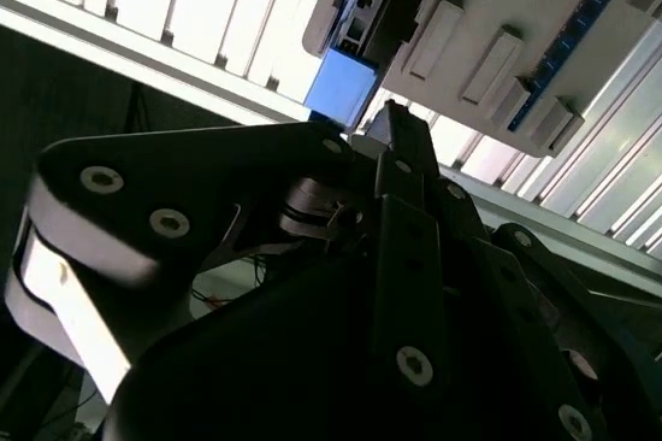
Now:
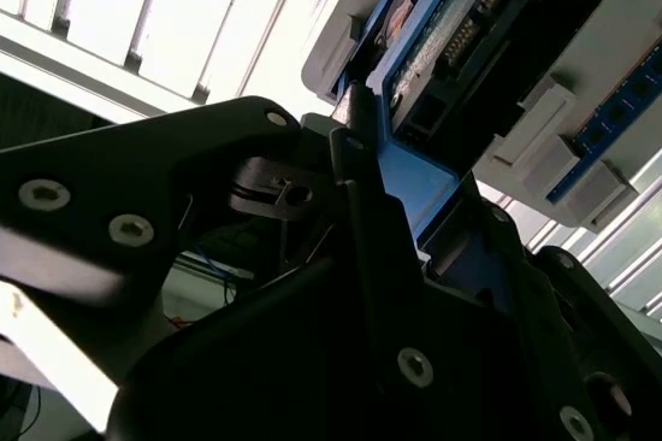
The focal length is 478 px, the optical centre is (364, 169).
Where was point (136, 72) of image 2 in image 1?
[170, 46]
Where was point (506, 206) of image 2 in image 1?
[479, 142]
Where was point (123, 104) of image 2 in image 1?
[162, 72]
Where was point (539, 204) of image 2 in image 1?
[505, 135]
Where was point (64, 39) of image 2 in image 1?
[114, 22]
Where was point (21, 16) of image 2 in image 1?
[81, 6]
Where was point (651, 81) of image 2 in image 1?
[581, 23]
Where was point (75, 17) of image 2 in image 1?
[121, 4]
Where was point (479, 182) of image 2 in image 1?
[454, 121]
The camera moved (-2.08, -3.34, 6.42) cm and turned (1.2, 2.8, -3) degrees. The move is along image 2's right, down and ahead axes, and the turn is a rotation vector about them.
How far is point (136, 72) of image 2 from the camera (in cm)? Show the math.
Match in image 1: (170, 46)
Lens distortion: small
Corrected for the turn = (170, 46) rotated by (-1.2, -2.8, 3) degrees = (150, 43)
Parallax in y = 43 − 72 = -29 px
Pixels from centre = 43 − 169 = -126 px
Depth = (focal length × move down − pixels from centre × move ahead) ÷ parallax = (478 × (-3.34) − (-126) × 6.42) ÷ (-29) = (-1596.52 − (-808.92)) ÷ (-29) = -787.6 ÷ (-29) = 27.2 cm
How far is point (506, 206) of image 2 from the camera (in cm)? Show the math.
Match in image 1: (479, 142)
Lens distortion: small
Corrected for the turn = (479, 142) rotated by (-1.2, -2.8, 3) degrees = (455, 158)
Parallax in x = 455 − 506 = -51 px
Pixels from centre = 455 − 364 = 91 px
Depth = (focal length × move right − pixels from centre × move ahead) ÷ parallax = (478 × (-2.08) − 91 × 6.42) ÷ (-51) = (-994.24 − 584.22) ÷ (-51) = -1578.46 ÷ (-51) = 31.0 cm
